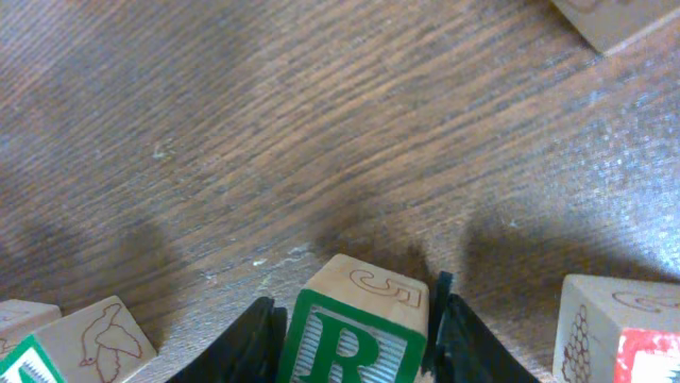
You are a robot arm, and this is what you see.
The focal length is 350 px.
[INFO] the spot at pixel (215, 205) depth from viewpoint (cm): 12
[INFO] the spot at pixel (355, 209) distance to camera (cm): 11
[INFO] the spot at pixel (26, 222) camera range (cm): 15
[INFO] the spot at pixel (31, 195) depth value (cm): 15
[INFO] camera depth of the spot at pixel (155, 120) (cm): 13
